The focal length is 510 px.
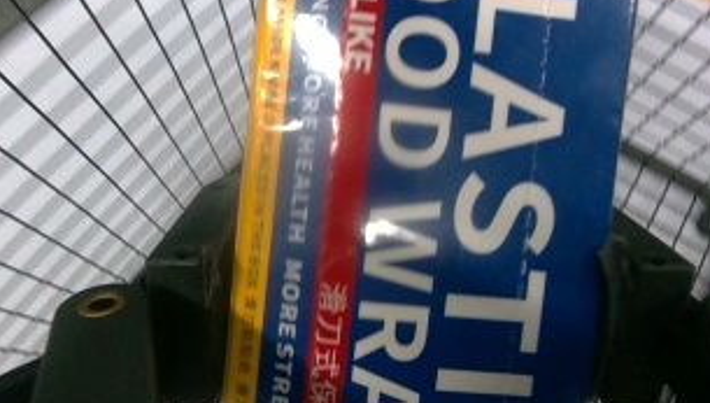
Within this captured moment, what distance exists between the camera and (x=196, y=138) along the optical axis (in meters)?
0.205

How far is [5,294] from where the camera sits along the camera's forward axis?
0.520ft

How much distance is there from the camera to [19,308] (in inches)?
6.57

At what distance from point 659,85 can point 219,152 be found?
19.4cm

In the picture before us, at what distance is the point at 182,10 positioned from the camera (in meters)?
0.163

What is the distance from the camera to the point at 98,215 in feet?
0.580

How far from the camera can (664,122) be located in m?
0.235

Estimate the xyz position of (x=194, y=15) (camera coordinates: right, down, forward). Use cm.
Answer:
(-5.4, -6.3, 16.8)

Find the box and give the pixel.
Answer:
(478, 199)

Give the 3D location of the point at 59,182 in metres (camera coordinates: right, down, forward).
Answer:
(-0.092, -0.006, 0.155)

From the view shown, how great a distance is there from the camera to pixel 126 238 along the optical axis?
19.7 cm

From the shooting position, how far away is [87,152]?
0.158 m

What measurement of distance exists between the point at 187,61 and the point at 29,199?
68 mm

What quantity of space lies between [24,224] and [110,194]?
3.1cm

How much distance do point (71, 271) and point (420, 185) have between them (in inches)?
6.43
